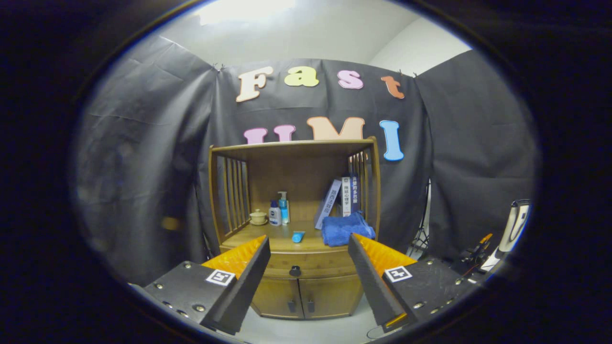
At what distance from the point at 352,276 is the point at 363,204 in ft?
1.081

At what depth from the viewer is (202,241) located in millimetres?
711

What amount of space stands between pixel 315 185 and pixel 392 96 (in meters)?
0.990

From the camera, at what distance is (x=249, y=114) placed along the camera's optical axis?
2.880 ft

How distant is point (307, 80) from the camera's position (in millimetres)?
895

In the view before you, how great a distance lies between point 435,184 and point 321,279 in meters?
1.123

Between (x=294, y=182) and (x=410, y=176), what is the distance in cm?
75.9

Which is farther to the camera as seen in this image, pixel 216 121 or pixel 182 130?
pixel 216 121

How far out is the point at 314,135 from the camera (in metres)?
0.868

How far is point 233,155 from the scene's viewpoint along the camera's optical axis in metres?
0.568

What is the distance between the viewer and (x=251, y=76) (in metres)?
0.881

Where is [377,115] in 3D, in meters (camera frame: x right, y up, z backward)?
(0.456, 0.490, -0.911)

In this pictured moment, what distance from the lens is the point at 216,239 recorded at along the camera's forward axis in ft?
2.532

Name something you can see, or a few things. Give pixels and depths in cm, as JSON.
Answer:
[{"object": "countertop", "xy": [280, 236], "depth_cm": 57.9}]

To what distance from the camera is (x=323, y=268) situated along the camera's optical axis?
1.439ft

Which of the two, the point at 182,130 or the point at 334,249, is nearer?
the point at 334,249

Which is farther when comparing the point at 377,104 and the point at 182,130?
the point at 377,104

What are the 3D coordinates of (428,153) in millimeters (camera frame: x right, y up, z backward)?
(915, 223, -935)
